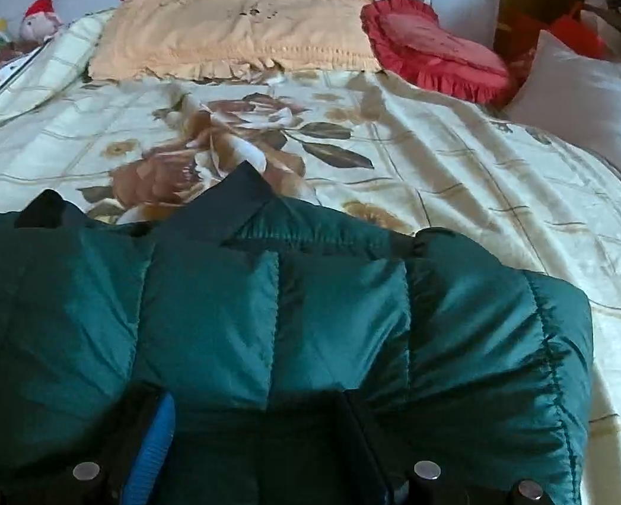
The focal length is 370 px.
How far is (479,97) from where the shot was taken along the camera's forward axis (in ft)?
2.209

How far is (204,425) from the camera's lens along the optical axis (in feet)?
0.323

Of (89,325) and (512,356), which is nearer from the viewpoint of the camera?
(89,325)

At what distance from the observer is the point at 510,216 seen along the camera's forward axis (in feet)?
0.880

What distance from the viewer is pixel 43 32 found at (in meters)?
0.750

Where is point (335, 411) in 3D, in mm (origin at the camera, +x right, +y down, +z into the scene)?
(9, 49, 106)

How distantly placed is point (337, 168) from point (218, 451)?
0.245 metres

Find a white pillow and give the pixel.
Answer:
(596, 105)

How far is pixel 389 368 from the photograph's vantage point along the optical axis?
0.117 m

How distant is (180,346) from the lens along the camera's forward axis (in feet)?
0.345

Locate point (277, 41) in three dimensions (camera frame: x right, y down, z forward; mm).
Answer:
(-49, -449, 683)

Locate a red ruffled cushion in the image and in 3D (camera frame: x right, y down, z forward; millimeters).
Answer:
[435, 46], at (286, -451, 675)

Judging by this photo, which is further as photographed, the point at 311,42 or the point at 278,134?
the point at 311,42

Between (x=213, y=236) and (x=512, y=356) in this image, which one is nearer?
(x=512, y=356)

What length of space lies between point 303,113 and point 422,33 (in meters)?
0.557

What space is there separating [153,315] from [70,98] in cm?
62.5

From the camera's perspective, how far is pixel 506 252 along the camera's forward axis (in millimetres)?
217

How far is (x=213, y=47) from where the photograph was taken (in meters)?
0.683

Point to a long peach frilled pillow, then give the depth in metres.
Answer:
[228,35], 0.682 metres

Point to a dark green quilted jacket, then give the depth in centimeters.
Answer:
(210,314), 11.2 centimeters

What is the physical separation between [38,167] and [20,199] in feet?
0.194

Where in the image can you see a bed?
(453,196)
